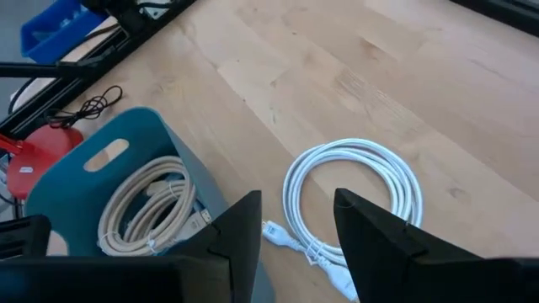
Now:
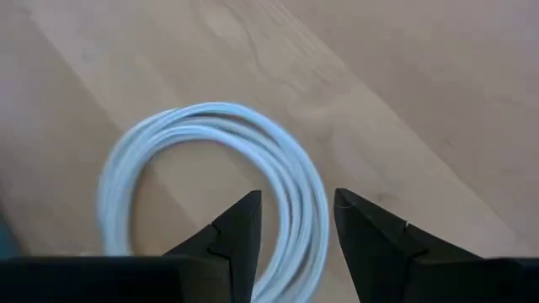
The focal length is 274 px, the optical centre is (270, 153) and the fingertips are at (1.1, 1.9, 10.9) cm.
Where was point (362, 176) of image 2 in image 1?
[441, 178]
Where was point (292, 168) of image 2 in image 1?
[397, 173]
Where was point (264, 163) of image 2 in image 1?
[380, 170]
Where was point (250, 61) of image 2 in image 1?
[367, 120]
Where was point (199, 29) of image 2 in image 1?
[336, 105]
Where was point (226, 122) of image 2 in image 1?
[357, 149]
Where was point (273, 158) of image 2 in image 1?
[385, 167]
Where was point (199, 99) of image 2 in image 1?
[339, 139]
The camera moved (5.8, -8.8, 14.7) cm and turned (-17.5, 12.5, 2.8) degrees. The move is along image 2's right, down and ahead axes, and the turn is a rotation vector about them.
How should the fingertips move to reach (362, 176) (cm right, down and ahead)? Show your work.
Same point in image 1: (441, 178)
Lens distortion: small
With the camera's turn undone = (441, 178) rotated by (17.5, -12.5, -2.8) degrees = (368, 88)
Shift in y = 88 - 176 = -88 px
Pixels from centre = 88 - 153 = -65 px
Depth = (focal length * move down - pixels from centre * move ahead) / shift = (274 * (-8.8) - (-65) * 14.7) / (-88) = (-2411.2 - (-955.5)) / (-88) = -1455.7 / (-88) = 16.5 cm
Right of the camera = (x - centre x) * depth / focal length = (362 - 270) * 16.5 / 274 = 5.5 cm
Down from the camera = (y - centre y) * depth / focal length = (176 - 153) * 16.5 / 274 = 1.4 cm
From the fingertips = (right, down, depth) - fingertips = (5.5, 1.4, 16.5) - (1.1, 1.9, 10.9) = (4.4, -0.5, 5.6) cm
Between the fingers? no
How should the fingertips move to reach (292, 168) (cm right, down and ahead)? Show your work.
Same point in image 1: (397, 173)
Lens distortion: small
With the camera's turn undone = (397, 173) rotated by (17.5, -12.5, -2.8) degrees = (331, 85)
Shift in y = 85 - 168 = -83 px
Pixels from centre = 85 - 153 = -68 px
Depth = (focal length * move down - pixels from centre * move ahead) / shift = (274 * (-8.8) - (-68) * 14.7) / (-83) = (-2411.2 - (-999.6)) / (-83) = -1411.6 / (-83) = 17.0 cm
Right of the camera = (x - centre x) * depth / focal length = (292 - 270) * 17.0 / 274 = 1.4 cm
Down from the camera = (y - centre y) * depth / focal length = (168 - 153) * 17.0 / 274 = 0.9 cm
From the fingertips = (right, down, depth) - fingertips = (1.4, 0.9, 17.0) - (1.1, 1.9, 10.9) = (0.3, -1.0, 6.1) cm
Between the fingers? no
